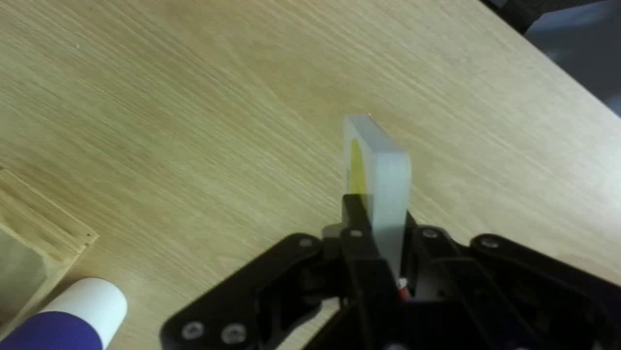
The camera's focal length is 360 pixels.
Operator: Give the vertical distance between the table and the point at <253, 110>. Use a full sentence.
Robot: The point at <253, 110> is 0.0 cm above the table.
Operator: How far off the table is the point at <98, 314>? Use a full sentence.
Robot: Measured up from the table, the point at <98, 314> is at 4.0 cm.
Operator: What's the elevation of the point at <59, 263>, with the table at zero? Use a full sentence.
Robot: The point at <59, 263> is 3.1 cm above the table.
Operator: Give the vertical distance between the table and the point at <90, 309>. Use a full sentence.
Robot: Measured up from the table, the point at <90, 309> is at 4.0 cm.
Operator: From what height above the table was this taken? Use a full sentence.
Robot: The camera is 33.6 cm above the table.
